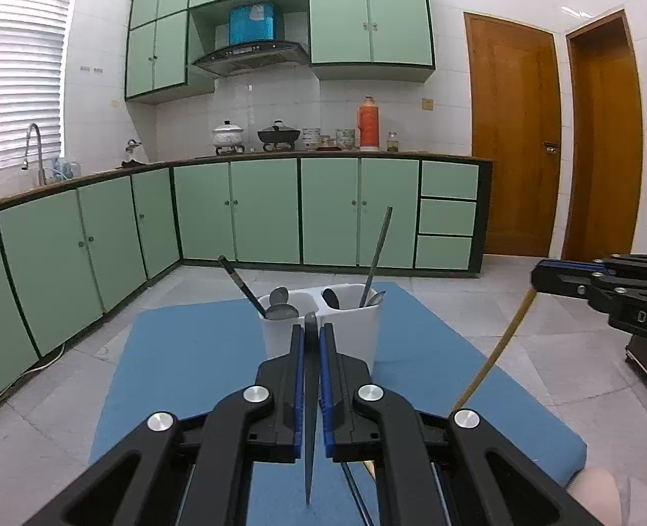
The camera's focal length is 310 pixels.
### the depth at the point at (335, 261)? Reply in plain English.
I'd estimate 1.99 m.

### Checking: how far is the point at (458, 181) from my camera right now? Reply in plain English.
Depth: 1.68 m.

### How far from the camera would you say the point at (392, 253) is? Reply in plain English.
Maybe 1.91 m.

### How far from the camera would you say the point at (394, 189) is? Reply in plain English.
Somewhere near 1.76 m.

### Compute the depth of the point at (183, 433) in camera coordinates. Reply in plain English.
The point at (183, 433) sits about 0.07 m away.

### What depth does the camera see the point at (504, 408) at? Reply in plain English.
I'd say 0.33 m.

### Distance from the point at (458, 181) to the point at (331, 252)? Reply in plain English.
Close to 0.91 m.

